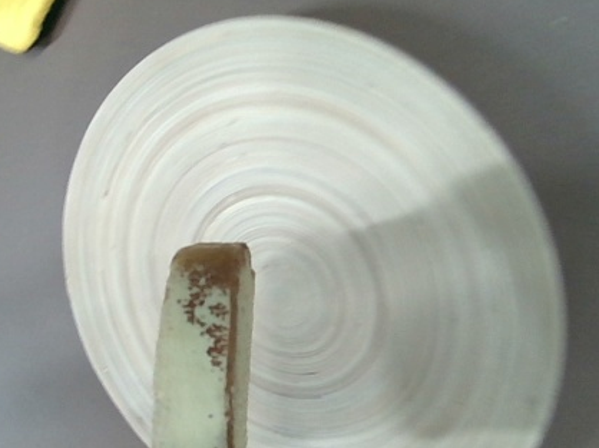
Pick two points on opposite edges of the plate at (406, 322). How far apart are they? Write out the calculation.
Physical size ≈ 29.0 cm
Edges: (93, 117), (542, 440)
Apparent size = √((542 − 93)² + (440 − 117)²) = 553 px
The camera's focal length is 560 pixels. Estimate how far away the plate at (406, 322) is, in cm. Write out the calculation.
Depth = focal length × physical size / apparent size = 560 × 29.0 / 553 = 29.4 cm
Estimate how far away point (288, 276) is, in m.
0.315
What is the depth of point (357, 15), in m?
0.273
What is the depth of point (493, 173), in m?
0.225
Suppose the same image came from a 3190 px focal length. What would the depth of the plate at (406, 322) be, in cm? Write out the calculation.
Depth = focal length × physical size / apparent size = 3190 × 29.0 / 553 = 167.3 cm
